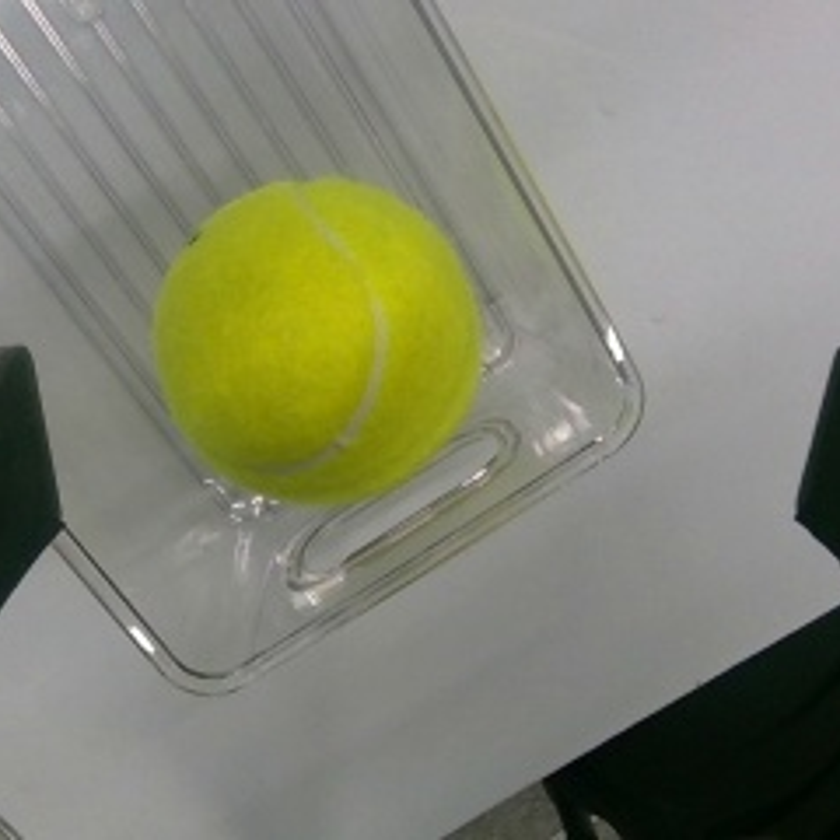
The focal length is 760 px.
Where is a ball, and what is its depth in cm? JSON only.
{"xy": [320, 344], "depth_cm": 12.9}
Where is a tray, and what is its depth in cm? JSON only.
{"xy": [5, 141], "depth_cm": 17.6}
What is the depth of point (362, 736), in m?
0.230
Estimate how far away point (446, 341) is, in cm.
13.7
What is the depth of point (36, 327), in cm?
18.8
